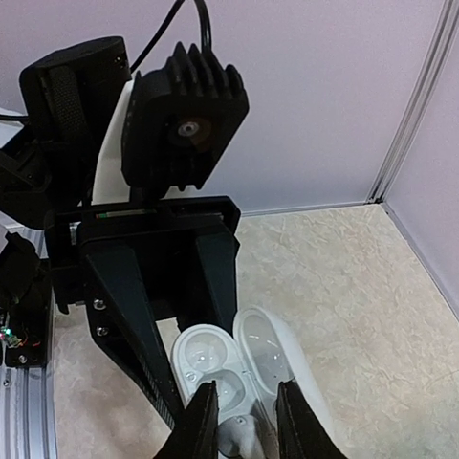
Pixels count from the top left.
What move in the plane perpendicular to the gripper's axis makes the tool tip face the earbud at x=240, y=435 head-on? Answer: left 0.2cm, then down 0.6cm
For this image, determine the depth of the earbud at x=240, y=435. Answer: about 8.6cm
